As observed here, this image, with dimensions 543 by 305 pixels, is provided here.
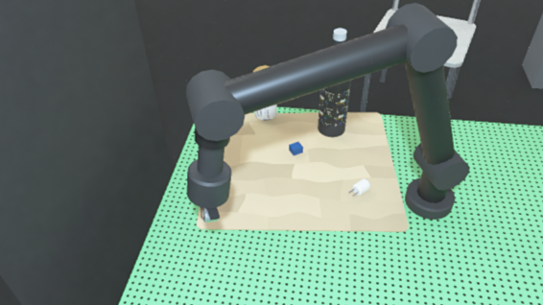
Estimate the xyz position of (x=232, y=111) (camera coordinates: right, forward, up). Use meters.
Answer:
(-0.060, 0.729, 0.064)

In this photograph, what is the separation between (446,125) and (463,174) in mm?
156

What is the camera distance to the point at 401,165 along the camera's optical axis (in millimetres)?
1217

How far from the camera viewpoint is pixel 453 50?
0.769 m

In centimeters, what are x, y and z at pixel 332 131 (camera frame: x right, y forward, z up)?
(16.5, 128.1, 5.6)

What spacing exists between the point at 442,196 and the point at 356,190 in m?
0.190

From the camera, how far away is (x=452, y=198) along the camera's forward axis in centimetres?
109.0

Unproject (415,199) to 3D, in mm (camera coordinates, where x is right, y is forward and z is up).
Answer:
(328, 1090, -105)

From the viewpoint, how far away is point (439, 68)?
80.9cm

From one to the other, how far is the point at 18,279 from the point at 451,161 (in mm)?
873

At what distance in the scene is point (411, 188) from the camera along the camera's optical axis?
111.3 centimetres

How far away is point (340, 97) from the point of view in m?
1.202

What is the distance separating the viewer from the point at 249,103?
744 mm

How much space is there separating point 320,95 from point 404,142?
0.262 metres

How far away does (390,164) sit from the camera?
121.6cm

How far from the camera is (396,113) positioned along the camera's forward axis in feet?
8.579
